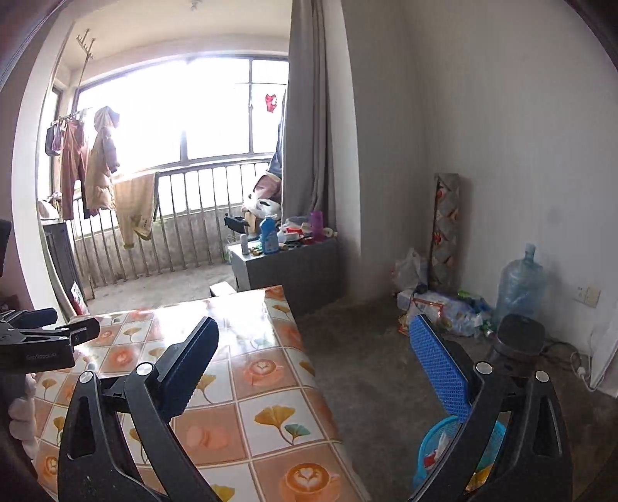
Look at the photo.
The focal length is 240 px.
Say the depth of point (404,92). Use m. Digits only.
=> 1.22
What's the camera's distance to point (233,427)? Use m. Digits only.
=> 0.23
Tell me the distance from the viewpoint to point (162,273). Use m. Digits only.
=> 2.15
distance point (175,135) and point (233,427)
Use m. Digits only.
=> 2.72
